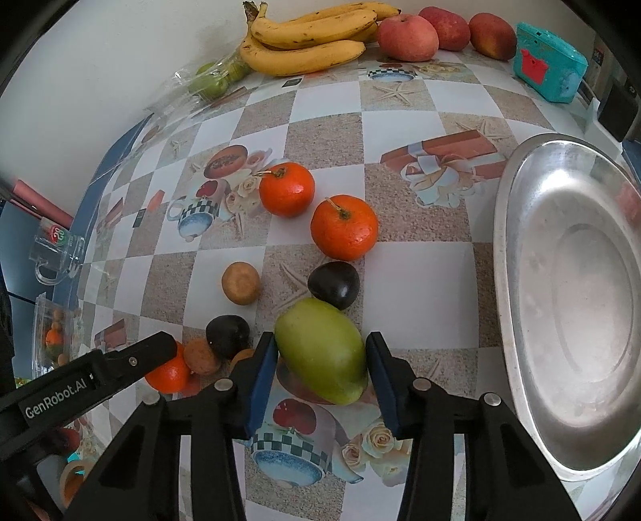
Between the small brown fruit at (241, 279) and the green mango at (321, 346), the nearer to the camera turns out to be the green mango.
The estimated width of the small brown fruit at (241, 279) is 0.9 in.
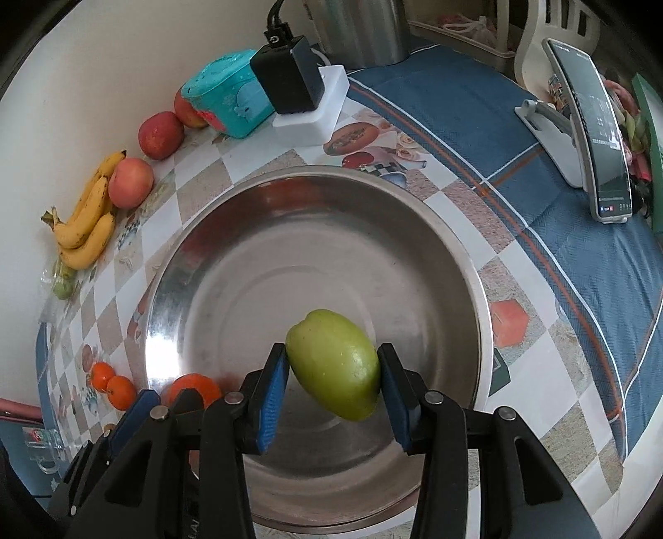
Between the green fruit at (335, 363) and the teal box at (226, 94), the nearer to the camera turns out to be the green fruit.
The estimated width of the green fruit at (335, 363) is 1.4 in.
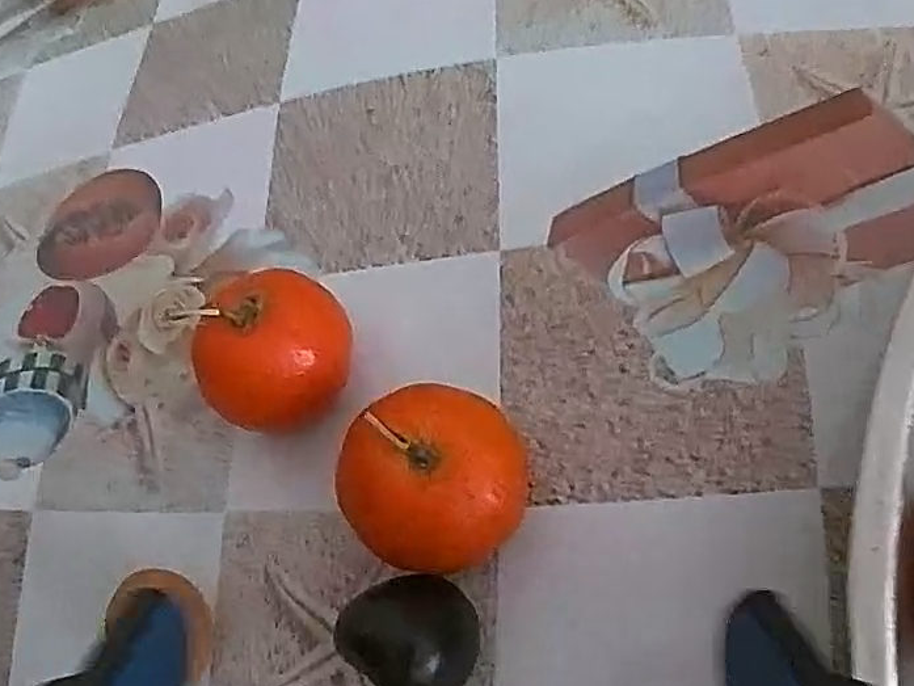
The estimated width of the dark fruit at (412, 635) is 1.0 in.
